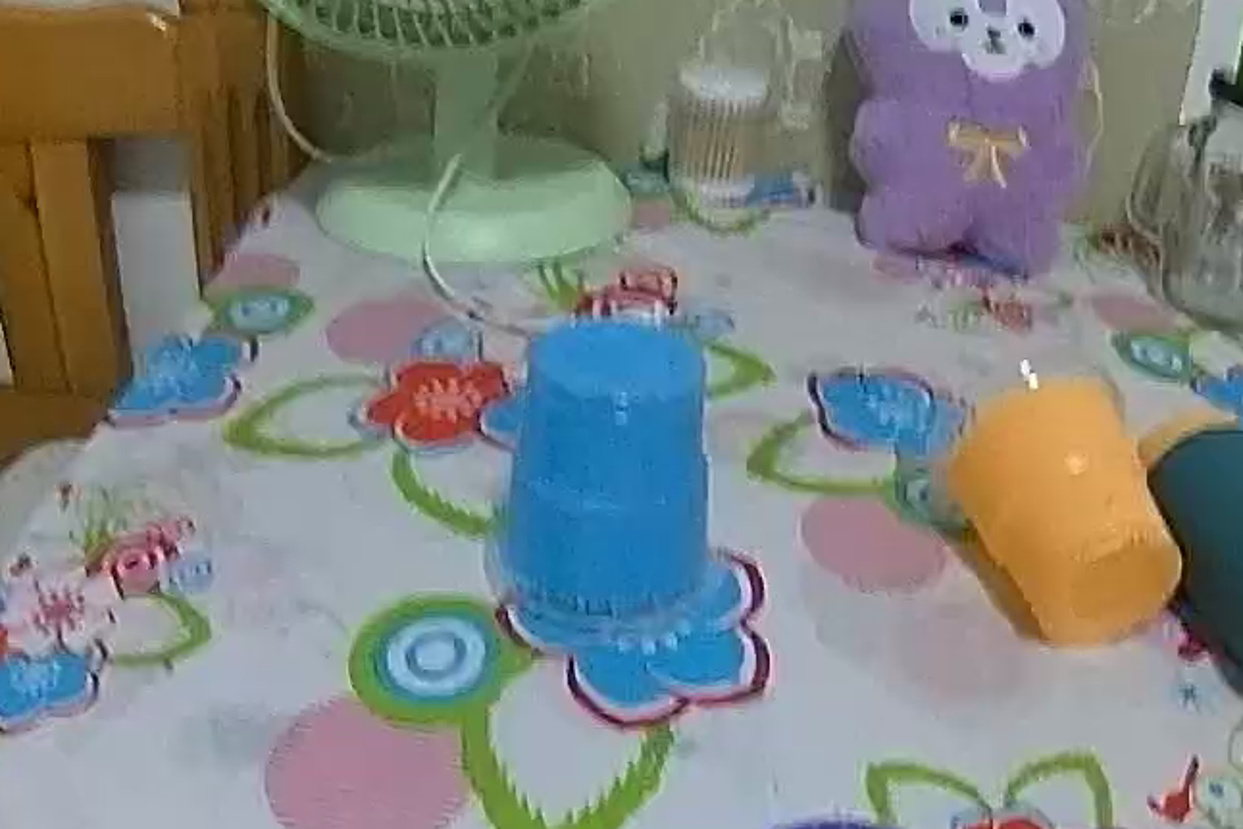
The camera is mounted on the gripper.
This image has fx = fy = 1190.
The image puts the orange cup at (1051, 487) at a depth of 363 mm.
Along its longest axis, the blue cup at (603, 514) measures 92 mm.
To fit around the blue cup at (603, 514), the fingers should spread 58 mm.
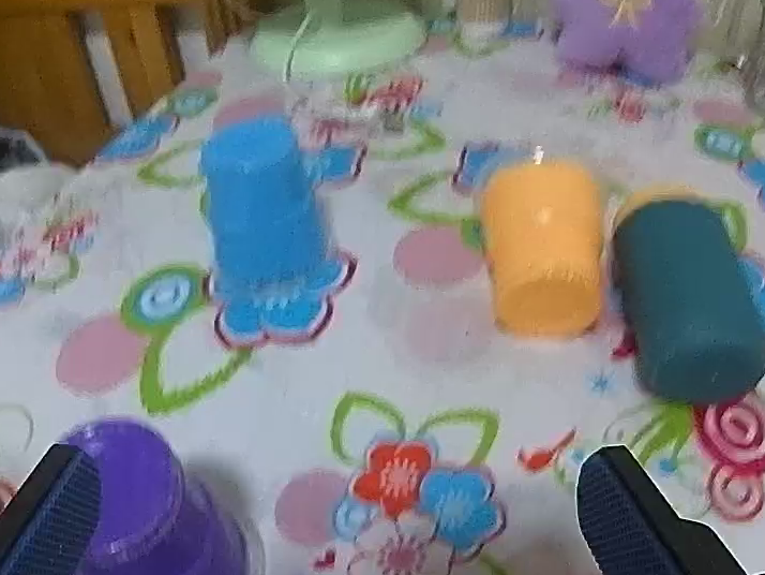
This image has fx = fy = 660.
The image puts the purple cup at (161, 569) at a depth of 194 mm.
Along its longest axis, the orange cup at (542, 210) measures 89 mm.
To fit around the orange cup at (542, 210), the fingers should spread 58 mm.
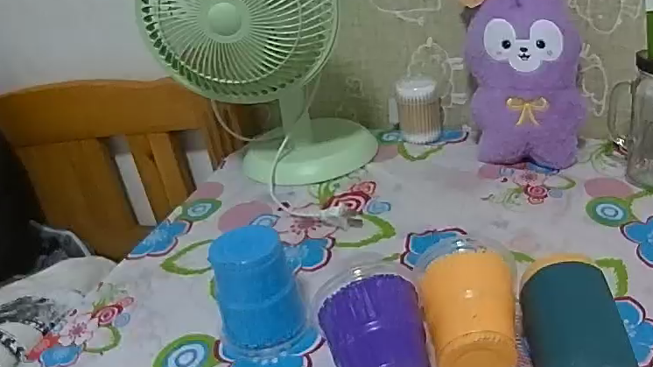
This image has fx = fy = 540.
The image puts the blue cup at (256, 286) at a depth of 379 mm.
